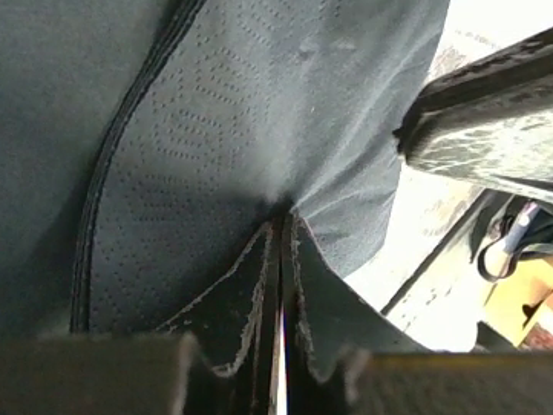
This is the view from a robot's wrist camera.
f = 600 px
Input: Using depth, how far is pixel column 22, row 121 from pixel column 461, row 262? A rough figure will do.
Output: 398 millimetres
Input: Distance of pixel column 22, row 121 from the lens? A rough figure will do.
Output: 77 millimetres
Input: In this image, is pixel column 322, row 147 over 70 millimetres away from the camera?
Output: yes
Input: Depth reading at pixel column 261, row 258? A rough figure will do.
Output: 117 millimetres
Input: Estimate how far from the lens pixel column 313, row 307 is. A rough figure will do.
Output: 92 millimetres
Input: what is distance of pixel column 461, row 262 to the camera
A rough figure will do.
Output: 435 millimetres
